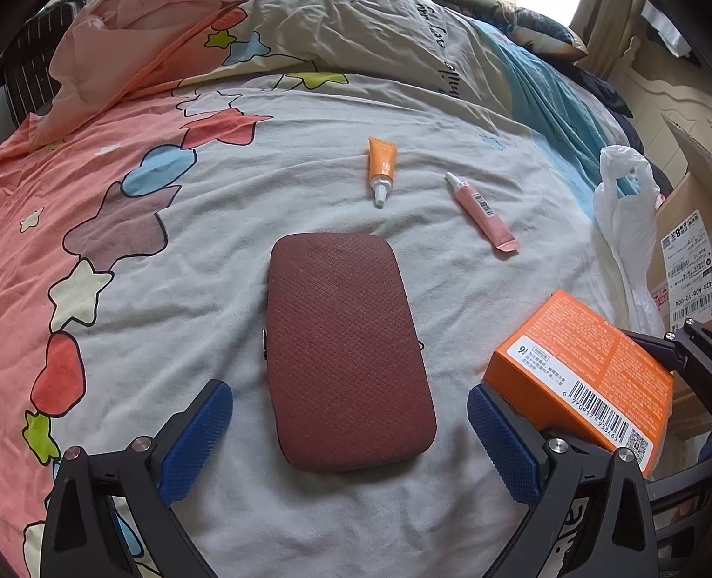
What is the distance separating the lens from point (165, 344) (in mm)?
108

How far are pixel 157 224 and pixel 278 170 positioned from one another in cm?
8.5

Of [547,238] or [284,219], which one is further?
[547,238]

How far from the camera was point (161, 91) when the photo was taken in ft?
0.760

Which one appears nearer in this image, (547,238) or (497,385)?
(497,385)

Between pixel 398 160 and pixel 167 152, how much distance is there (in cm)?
18.1

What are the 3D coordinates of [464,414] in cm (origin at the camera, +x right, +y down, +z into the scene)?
(4.9, 5.6, 11.5)

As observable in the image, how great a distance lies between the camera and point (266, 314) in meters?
0.114

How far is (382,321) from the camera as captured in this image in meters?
0.114

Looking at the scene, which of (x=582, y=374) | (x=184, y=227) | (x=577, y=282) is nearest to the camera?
(x=582, y=374)

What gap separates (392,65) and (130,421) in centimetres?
40.0

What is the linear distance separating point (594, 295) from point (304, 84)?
0.354m

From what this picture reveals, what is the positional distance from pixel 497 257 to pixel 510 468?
0.135 m

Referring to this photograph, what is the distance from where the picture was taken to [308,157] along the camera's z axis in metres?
0.186

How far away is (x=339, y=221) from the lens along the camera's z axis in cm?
15.9

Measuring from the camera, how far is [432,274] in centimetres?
15.3

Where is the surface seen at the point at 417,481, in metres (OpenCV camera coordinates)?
(0.026, 0.078, 0.096)

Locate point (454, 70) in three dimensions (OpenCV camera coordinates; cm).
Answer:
(13.0, -28.8, 27.9)

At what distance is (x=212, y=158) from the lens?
0.173m

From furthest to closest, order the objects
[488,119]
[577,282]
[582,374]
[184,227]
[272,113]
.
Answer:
[488,119] > [272,113] > [577,282] > [184,227] > [582,374]

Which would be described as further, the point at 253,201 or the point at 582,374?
the point at 253,201

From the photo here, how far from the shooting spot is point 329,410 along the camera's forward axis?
9.6cm
